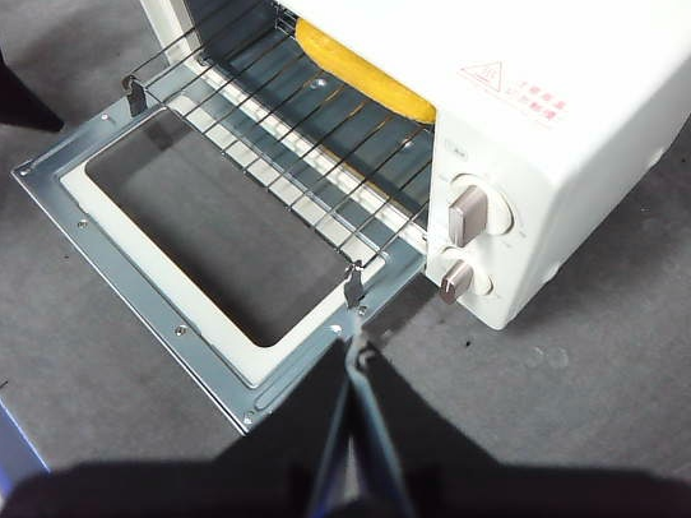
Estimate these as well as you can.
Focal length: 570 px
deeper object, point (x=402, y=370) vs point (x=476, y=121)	point (x=402, y=370)
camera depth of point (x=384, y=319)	42.2 cm
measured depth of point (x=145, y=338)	43.2 cm
